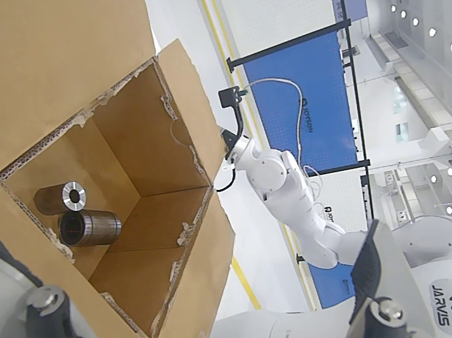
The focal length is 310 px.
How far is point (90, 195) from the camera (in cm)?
47.6
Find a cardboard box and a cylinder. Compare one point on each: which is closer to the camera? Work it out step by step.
Cardboard box: at (36, 49), depth ~ 21.6 cm
Cylinder: at (79, 229), depth ~ 41.0 cm
Compare the depths: 21.6 < 41.0
Closer: cardboard box
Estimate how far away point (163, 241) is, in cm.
46.2
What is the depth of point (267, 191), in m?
0.650
